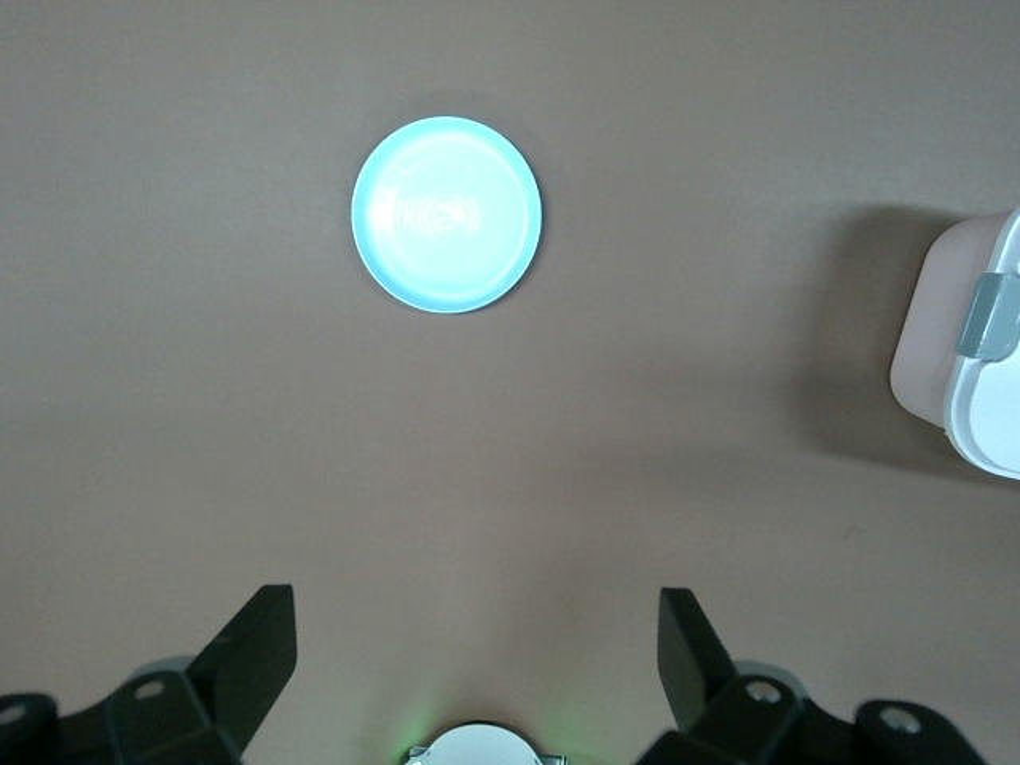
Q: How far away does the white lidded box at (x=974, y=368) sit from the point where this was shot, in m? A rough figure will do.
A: 0.48 m
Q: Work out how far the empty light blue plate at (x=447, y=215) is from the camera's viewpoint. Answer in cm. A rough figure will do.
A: 60 cm
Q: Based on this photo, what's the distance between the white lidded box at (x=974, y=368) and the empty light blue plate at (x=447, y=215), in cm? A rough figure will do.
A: 47 cm
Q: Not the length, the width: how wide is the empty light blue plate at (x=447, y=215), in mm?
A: 184 mm
